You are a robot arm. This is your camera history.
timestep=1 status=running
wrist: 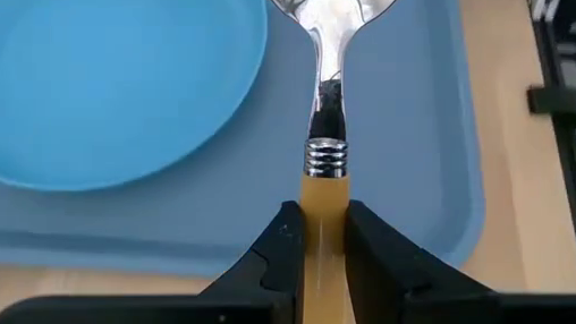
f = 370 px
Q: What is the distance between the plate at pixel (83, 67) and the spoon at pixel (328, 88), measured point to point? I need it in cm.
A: About 26.3 centimetres, straight-line.
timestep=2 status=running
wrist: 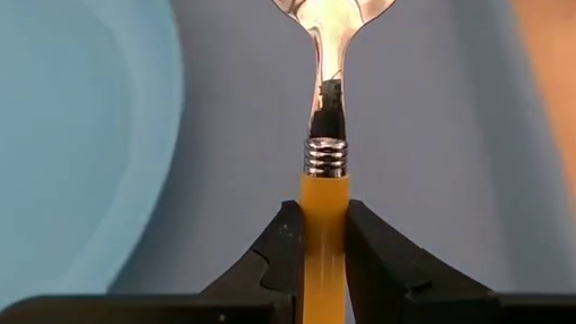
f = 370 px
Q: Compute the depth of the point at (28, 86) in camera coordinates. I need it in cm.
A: That's 17.8 centimetres.
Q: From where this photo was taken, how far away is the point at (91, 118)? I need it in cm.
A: It's about 17.3 centimetres away.
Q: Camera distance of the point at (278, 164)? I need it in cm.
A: I'd say 17.1 centimetres.
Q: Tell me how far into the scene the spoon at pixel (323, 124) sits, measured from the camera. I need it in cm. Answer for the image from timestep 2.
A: I'd estimate 9.8 centimetres.
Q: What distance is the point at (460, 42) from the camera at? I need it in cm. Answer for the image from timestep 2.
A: Approximately 20.8 centimetres.
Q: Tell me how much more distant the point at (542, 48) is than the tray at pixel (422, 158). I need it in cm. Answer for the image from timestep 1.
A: The point at (542, 48) is farther by 4.7 centimetres.
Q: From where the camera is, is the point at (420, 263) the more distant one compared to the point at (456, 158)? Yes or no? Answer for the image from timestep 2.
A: no
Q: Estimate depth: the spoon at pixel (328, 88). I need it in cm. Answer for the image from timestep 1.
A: 9.9 centimetres or so.
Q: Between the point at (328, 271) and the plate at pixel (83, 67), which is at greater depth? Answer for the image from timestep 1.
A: the plate at pixel (83, 67)
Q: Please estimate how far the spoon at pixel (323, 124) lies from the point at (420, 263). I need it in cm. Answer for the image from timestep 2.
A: About 4.4 centimetres.
